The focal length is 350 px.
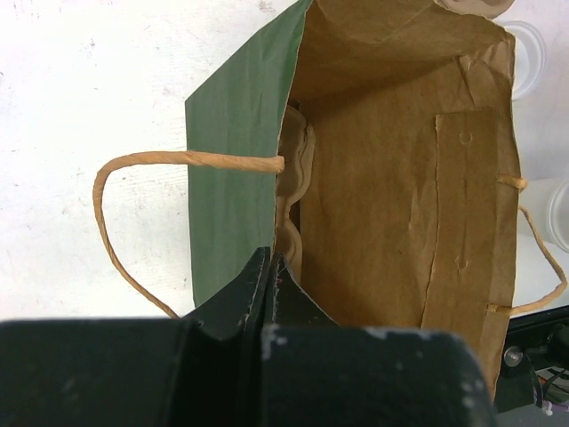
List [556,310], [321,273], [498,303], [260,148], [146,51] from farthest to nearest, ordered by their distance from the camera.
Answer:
[556,310] → [146,51] → [321,273] → [498,303] → [260,148]

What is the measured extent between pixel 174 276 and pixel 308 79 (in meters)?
0.27

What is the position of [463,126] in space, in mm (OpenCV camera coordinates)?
(103, -52, 197)

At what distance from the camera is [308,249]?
0.37 m

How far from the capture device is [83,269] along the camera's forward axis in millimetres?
392

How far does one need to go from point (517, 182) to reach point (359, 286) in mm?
150

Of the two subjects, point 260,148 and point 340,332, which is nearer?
point 340,332

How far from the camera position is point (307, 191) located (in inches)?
14.49

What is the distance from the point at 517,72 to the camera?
17.60 inches

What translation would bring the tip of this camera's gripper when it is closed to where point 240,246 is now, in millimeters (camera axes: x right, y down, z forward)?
(-17, -2, 35)

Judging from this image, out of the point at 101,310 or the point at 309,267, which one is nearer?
the point at 309,267

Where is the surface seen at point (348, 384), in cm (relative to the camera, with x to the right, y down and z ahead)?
(0.6, 1.5, 3.0)

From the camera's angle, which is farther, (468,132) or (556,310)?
(556,310)

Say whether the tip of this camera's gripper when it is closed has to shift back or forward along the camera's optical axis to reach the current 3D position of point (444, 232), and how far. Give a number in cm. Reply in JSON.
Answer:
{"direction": "forward", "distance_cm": 6.4}

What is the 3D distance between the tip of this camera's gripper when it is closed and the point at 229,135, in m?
0.09

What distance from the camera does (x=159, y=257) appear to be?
405 millimetres

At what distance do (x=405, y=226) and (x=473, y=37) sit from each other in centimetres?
11.9

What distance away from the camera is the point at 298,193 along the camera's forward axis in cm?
36.4

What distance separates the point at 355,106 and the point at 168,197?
23.2cm

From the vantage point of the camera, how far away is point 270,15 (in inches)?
15.70

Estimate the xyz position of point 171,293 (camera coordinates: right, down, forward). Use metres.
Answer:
(-0.131, 0.089, 0.411)

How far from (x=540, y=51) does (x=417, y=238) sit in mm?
389

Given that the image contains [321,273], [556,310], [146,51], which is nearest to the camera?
[321,273]

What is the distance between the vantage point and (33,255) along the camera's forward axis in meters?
0.38

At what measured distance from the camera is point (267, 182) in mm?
146

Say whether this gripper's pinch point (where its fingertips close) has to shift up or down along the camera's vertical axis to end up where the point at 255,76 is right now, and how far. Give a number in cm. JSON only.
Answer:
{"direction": "up", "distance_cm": 8.7}

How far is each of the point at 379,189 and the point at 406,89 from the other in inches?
2.88
